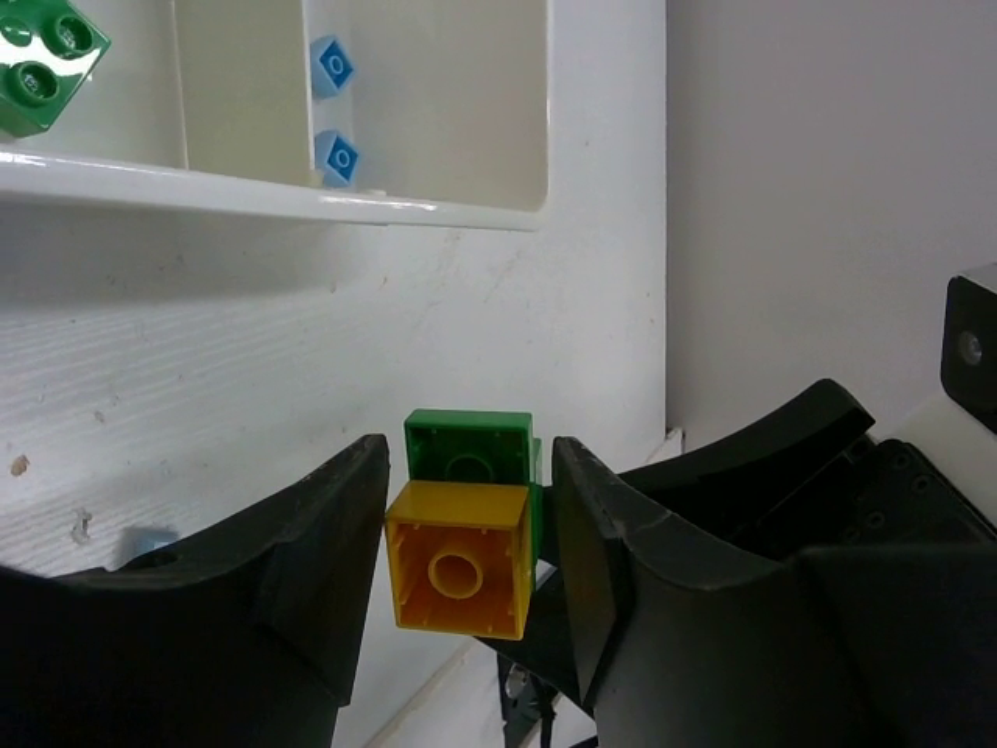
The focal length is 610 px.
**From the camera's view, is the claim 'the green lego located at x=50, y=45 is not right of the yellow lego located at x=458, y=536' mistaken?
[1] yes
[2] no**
2

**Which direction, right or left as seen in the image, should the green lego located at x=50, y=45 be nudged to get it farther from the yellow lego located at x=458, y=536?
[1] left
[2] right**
1

